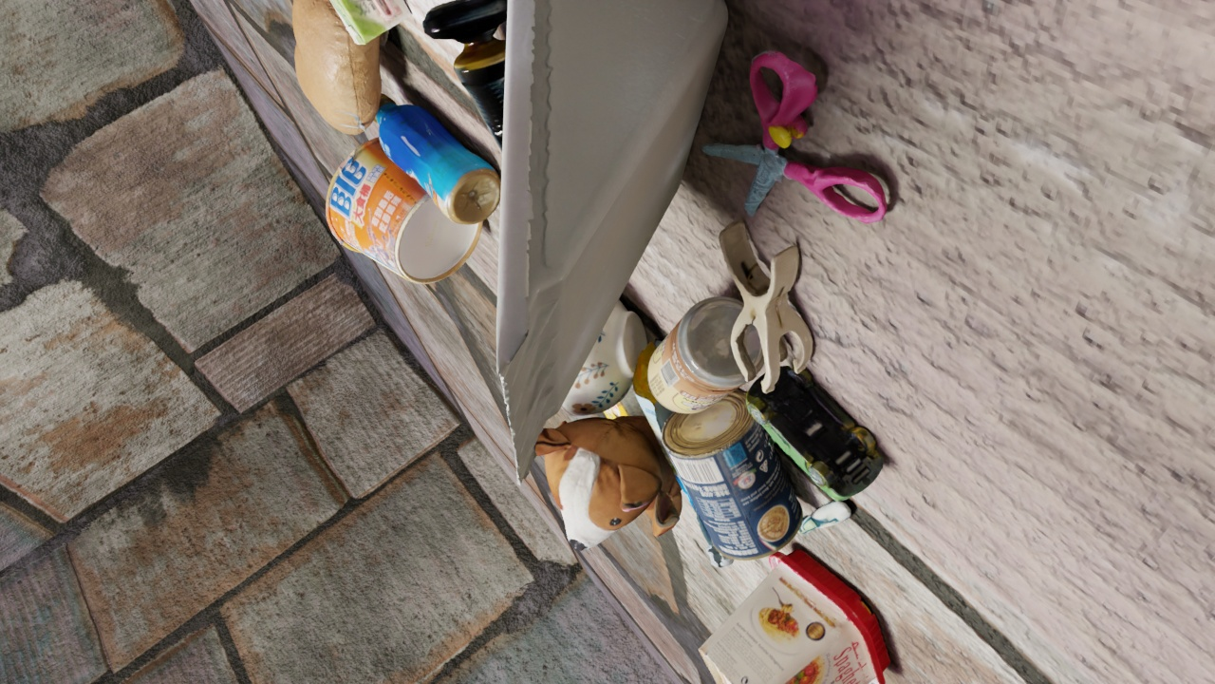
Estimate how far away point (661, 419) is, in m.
0.72
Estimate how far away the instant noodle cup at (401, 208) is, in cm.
97.6
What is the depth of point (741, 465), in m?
0.62
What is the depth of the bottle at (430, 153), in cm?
89.0
